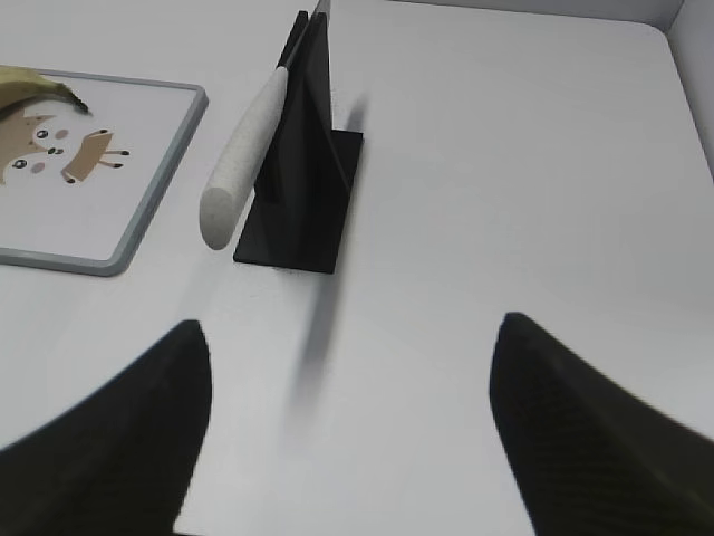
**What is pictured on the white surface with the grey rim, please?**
A cartoon animal with pink cheeks

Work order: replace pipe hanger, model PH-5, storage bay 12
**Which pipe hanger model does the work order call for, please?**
PH-5

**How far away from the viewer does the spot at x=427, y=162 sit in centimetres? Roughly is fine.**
50

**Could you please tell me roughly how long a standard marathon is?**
A standard marathon is about 42.2 kilometres long.

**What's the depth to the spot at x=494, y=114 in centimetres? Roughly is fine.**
54

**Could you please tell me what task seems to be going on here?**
Tabletop picking or placing with a gripper

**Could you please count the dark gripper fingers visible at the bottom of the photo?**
Two

